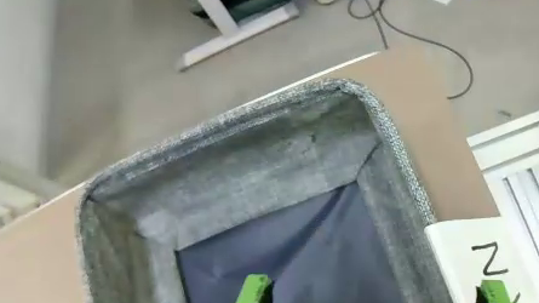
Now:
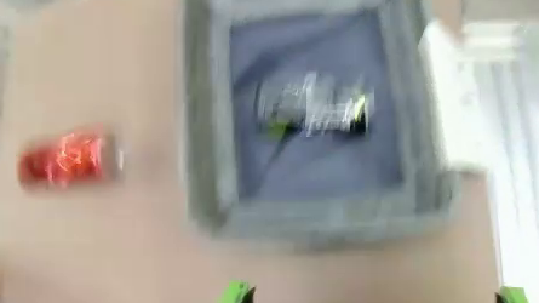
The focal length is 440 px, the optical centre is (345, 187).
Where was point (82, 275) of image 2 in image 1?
out of view
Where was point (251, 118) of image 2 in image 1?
out of view
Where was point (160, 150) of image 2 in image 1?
out of view
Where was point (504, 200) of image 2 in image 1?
out of view
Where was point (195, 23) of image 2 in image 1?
[119, 280]
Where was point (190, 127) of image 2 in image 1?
out of view
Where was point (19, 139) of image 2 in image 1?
out of view
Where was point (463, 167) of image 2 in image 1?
out of view
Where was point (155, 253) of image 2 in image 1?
out of view
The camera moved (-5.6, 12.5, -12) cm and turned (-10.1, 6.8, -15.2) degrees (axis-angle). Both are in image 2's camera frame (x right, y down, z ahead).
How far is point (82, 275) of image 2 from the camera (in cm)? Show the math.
Same point in image 1: out of view, so can't triangulate
Estimated depth ≈ 42.5 cm
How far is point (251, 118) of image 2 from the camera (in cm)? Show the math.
Same point in image 1: out of view, so can't triangulate
Estimated depth ≈ 43.4 cm
